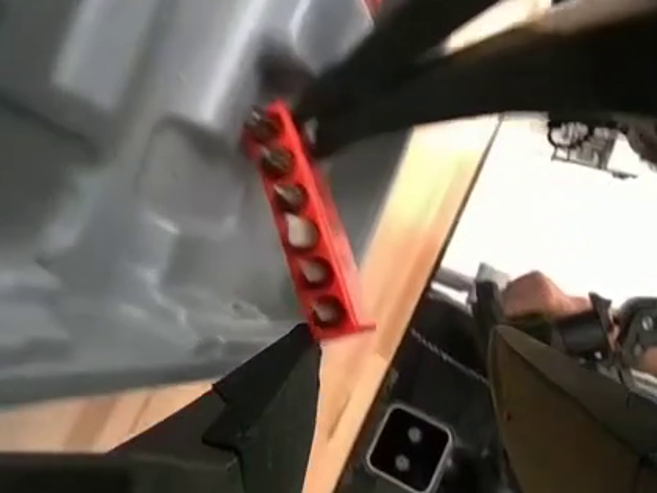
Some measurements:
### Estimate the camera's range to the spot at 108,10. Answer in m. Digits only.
0.080

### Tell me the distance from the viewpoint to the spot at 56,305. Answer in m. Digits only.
0.092

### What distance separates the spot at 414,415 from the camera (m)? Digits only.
0.319

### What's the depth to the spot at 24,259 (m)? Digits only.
0.085

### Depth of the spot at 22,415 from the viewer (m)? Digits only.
0.093

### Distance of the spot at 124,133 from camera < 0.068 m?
No.

